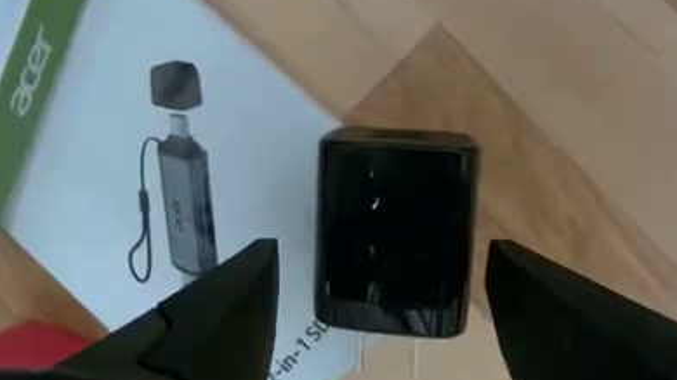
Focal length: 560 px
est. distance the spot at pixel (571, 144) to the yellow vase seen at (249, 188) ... not in the image
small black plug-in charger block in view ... true
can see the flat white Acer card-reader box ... true
